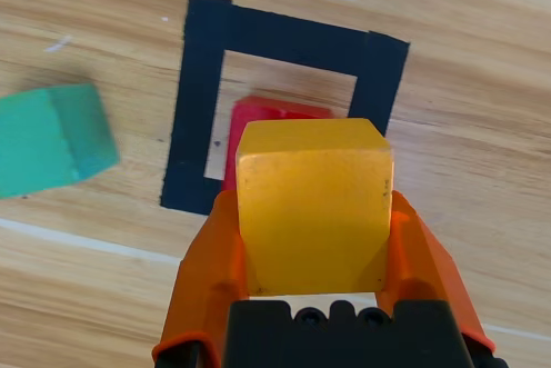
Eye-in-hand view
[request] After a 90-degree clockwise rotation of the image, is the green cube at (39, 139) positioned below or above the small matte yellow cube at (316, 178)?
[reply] above
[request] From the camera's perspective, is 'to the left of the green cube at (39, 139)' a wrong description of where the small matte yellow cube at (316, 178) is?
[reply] yes
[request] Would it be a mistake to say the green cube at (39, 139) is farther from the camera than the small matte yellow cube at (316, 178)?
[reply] no
